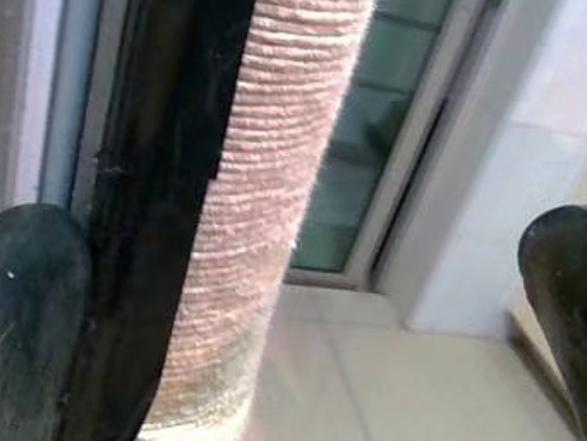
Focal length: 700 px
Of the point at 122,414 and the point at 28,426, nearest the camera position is the point at 28,426.
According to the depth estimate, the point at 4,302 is 73 millimeters from the camera.
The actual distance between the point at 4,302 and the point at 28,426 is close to 17 millimeters.
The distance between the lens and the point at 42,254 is 84 millimeters.
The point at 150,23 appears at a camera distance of 77 millimeters.
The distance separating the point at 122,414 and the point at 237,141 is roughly 45 millimeters.
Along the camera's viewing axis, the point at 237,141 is 88 millimeters out.
